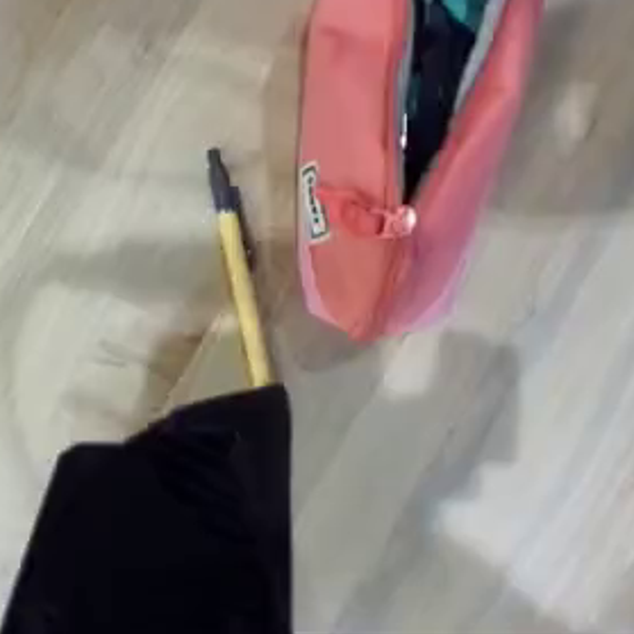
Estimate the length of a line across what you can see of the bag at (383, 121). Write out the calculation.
Actual size ≈ 9.4 cm
Endpoints: (303, 107), (504, 144)
Size in pixels = sqrt((504 - 303)^2 + (144 - 107)^2) = 204 px
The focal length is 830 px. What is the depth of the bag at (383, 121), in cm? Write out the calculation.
Distance = focal length * actual size / size in pixels = 830 * 9.4 / 204 = 38.2 cm
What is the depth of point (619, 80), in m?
0.445
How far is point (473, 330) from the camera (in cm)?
44.2
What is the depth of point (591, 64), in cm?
44.4
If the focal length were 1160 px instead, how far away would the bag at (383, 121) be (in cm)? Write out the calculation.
Distance = focal length * actual size / size in pixels = 1160 * 9.4 / 204 = 53.5 cm
